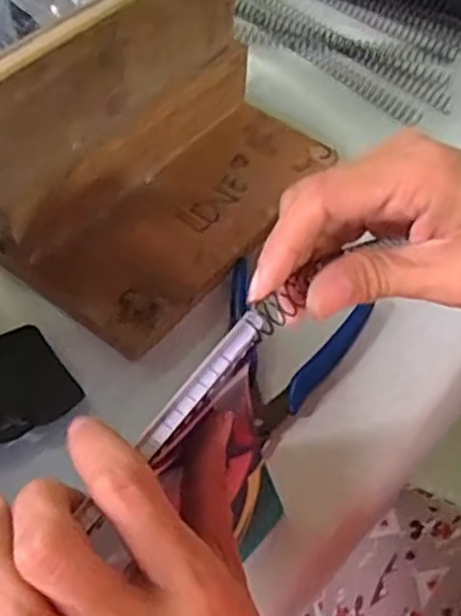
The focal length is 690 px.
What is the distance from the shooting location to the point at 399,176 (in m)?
0.237

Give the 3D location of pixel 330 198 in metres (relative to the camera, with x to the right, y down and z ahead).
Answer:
(0.033, -0.037, 0.239)

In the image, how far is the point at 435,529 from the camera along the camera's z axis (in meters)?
0.516

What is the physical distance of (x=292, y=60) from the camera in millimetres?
564

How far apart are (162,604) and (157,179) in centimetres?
31.2

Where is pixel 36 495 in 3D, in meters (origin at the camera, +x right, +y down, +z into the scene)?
(-0.055, 0.053, 0.192)

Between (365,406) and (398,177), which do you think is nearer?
(398,177)

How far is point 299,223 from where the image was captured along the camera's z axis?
0.242m

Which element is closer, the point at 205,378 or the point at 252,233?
the point at 205,378

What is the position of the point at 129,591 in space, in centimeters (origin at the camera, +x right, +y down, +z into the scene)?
(-2.8, 7.8, 18.9)

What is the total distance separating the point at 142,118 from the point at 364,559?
347 mm

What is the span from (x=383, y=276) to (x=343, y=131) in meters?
0.299

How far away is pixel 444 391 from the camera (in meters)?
0.393

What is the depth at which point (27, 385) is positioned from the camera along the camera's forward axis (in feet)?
1.217

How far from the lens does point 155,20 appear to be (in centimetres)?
40.5

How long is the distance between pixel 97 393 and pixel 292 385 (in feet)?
0.357

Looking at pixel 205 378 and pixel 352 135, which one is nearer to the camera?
pixel 205 378

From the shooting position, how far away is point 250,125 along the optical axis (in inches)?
19.17

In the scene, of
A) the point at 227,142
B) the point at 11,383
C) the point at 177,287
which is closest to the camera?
the point at 11,383

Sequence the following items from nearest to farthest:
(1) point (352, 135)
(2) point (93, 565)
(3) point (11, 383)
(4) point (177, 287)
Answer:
(2) point (93, 565)
(3) point (11, 383)
(4) point (177, 287)
(1) point (352, 135)

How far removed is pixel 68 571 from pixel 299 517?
0.197 metres

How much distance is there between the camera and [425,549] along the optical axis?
504mm

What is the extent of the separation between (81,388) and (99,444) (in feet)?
0.591
